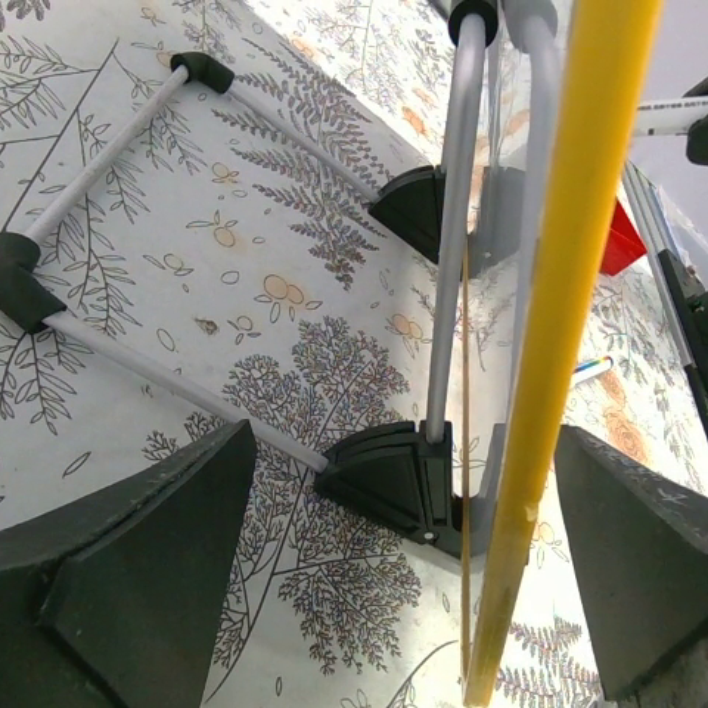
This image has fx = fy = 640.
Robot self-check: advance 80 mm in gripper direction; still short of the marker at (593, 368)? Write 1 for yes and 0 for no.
1
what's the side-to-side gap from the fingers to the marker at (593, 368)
104 mm right
